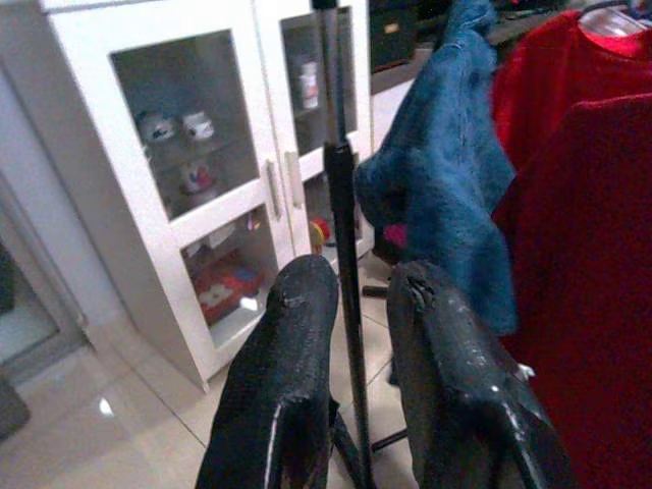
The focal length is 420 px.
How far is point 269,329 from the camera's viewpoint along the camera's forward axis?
2.79 inches

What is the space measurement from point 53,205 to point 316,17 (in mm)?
924

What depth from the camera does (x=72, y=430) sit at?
0.94 m

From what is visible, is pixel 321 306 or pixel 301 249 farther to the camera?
pixel 301 249

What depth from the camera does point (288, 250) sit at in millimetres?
1063

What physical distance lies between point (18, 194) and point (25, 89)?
262mm

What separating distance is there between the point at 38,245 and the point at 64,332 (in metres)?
0.28

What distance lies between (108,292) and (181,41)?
0.75 metres

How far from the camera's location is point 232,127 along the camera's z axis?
2.869 ft

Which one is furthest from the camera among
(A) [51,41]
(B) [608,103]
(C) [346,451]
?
(C) [346,451]

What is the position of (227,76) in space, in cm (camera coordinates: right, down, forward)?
(-20.2, -32.9, 81.9)

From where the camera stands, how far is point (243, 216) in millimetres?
970

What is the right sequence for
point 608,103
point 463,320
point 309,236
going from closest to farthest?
1. point 463,320
2. point 608,103
3. point 309,236

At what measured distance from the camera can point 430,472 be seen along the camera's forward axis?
67 mm

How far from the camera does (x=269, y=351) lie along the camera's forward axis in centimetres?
6.6

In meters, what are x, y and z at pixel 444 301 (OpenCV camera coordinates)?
(0.021, 0.010, 0.075)

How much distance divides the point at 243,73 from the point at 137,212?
34.0 centimetres

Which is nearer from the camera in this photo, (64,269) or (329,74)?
(329,74)

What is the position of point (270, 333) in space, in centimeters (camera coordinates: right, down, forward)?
(-1.0, 1.5, 7.0)

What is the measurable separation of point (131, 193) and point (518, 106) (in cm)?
64.5

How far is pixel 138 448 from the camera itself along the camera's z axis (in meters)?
0.90

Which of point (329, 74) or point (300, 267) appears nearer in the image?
point (300, 267)

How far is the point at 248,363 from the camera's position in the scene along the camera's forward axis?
67mm
